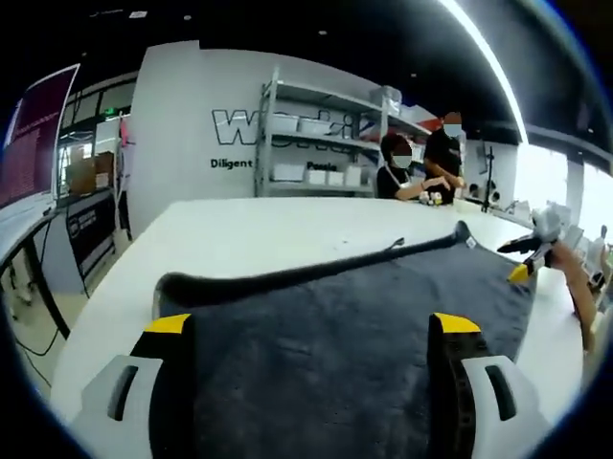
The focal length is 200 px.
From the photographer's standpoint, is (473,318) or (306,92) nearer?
(473,318)

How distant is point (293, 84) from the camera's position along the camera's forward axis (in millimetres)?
1755

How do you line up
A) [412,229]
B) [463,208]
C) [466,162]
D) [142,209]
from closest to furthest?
1. [412,229]
2. [463,208]
3. [142,209]
4. [466,162]

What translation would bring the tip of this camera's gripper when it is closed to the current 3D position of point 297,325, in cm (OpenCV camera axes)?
(-1.0, 4.5, 6.3)

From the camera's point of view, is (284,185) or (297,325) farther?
(284,185)

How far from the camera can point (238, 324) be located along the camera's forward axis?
0.176 meters

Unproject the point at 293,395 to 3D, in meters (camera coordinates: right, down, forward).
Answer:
(-0.012, 0.120, 0.111)

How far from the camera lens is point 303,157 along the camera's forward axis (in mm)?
2687

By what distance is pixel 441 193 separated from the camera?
1.414 m

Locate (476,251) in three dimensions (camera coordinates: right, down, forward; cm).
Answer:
(45.4, 6.0, 41.6)

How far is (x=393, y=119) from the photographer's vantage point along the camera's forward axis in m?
2.532

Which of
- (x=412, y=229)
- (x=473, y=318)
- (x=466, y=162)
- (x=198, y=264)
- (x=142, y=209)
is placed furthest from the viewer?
(x=466, y=162)

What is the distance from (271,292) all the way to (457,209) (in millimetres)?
1477

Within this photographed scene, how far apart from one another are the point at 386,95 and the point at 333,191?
1.699m

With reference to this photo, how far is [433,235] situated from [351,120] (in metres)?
2.890

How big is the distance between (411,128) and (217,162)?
9.973 ft

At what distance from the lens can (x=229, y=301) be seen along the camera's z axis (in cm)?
20.7

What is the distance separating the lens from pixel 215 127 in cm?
205.9

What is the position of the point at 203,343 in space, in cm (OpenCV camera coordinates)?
(-9.6, 10.2, 14.3)

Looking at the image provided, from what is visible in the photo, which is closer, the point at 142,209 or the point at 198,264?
the point at 198,264

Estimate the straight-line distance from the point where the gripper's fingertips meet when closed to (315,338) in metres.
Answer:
0.071

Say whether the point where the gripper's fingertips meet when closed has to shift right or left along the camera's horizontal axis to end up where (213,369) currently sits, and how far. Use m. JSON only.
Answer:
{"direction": "left", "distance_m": 0.074}

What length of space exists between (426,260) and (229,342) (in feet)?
1.211

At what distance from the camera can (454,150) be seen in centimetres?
136.5

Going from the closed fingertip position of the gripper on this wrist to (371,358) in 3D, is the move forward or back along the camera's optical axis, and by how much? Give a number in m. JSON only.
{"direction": "forward", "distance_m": 0.027}

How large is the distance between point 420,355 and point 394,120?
10.539 feet

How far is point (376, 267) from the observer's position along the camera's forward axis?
1.051 feet
